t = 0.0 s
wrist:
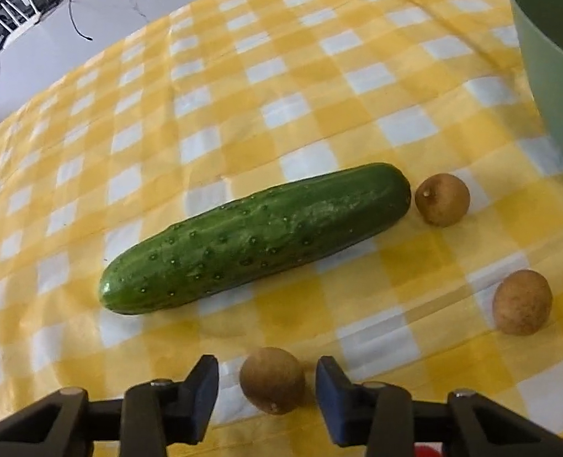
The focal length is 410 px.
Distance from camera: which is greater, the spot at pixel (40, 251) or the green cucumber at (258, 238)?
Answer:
the spot at pixel (40, 251)
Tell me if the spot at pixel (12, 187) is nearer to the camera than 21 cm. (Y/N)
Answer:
N
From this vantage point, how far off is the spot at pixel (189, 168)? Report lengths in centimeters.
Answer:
26.4 cm
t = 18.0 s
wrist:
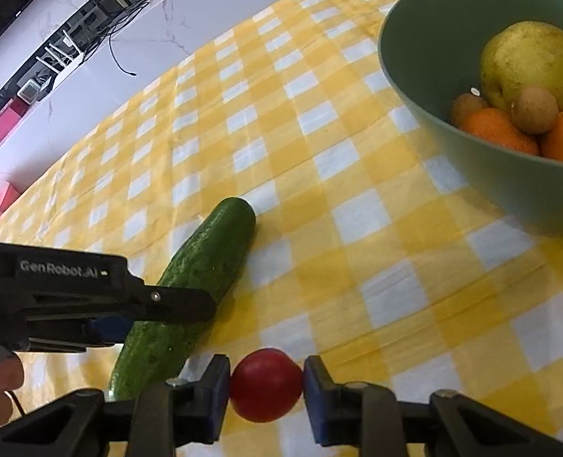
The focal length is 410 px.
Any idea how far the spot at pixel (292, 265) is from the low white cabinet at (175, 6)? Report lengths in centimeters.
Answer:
156.4 cm
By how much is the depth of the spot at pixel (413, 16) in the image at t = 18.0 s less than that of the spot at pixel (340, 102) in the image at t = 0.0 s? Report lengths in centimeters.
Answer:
4.7 cm
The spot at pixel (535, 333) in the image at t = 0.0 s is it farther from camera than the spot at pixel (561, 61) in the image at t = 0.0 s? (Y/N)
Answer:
Y
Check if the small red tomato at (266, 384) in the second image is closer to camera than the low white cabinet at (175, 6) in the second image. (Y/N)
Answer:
Y
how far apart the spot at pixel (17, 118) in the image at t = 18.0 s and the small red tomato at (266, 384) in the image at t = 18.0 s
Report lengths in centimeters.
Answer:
215.8 cm
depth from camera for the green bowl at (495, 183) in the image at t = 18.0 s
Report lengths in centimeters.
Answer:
14.9 cm
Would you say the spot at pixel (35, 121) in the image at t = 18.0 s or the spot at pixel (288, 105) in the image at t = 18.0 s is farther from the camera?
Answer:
the spot at pixel (35, 121) in the image at t = 18.0 s
